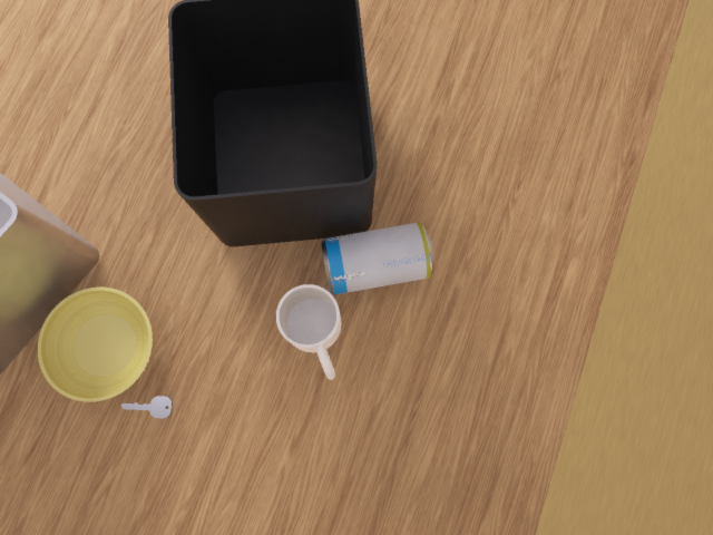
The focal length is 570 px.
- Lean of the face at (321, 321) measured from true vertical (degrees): 90
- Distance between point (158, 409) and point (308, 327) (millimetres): 195
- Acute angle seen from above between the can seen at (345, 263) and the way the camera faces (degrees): 79
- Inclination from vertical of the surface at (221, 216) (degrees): 0
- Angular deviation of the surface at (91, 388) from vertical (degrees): 48
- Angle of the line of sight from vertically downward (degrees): 12
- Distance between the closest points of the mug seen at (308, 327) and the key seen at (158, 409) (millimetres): 152
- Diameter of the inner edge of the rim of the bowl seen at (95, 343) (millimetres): 121
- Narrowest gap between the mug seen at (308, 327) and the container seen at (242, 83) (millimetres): 71
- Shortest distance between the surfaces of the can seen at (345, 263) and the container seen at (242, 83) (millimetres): 7
